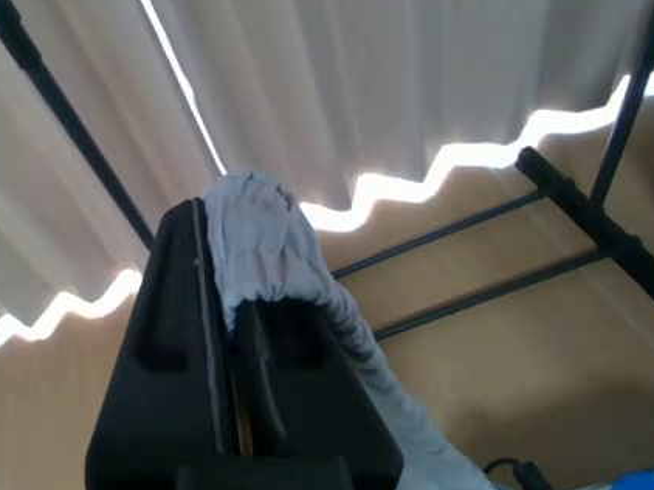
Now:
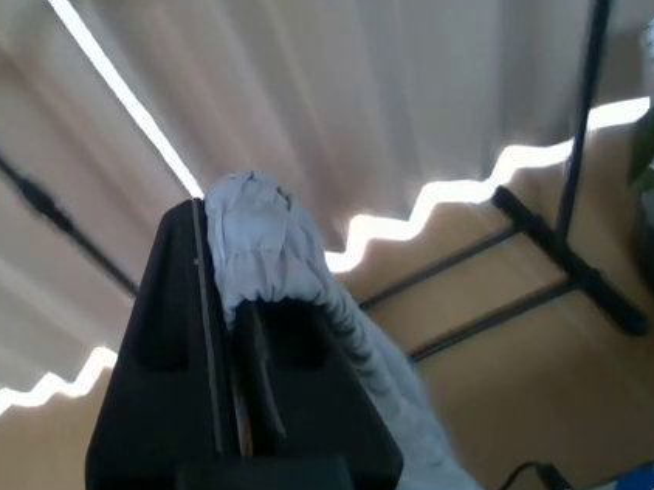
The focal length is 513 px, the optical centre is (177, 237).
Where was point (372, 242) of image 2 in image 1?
[380, 203]
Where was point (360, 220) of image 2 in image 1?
[370, 181]
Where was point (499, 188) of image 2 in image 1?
[525, 149]
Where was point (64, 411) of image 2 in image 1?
[19, 355]
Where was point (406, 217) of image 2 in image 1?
[420, 179]
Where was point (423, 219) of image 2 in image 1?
[439, 181]
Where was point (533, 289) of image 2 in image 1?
[557, 256]
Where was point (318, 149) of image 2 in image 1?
[336, 73]
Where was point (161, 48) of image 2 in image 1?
out of view
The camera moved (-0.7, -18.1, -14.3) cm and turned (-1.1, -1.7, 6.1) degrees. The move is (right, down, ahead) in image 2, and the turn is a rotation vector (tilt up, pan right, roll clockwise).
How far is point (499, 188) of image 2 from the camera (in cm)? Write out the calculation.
In image 1: (525, 149)
Lens distortion: small
With the camera's turn undone = (525, 149) rotated by (1.1, 1.7, -6.1) degrees = (537, 99)
Disparity in y = 99 - 188 = -89 px
Pixels from centre = 99 - 237 = -138 px
Depth = (focal length * move down - pixels from centre * move ahead) / disparity = (513 * (-18.1) - (-138) * (-14.3)) / (-89) = (-9285.3 - 1973.4) / (-89) = -11258.7 / (-89) = 126.5 cm
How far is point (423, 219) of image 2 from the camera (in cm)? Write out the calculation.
In image 1: (439, 181)
Lens distortion: small
With the camera's turn undone = (439, 181) rotated by (1.1, 1.7, -6.1) degrees = (451, 141)
Disparity in y = 141 - 219 = -78 px
Pixels from centre = 141 - 237 = -96 px
Depth = (focal length * move down - pixels from centre * move ahead) / disparity = (513 * (-18.1) - (-96) * (-14.3)) / (-78) = (-9285.3 - 1372.8) / (-78) = -10658.1 / (-78) = 136.6 cm
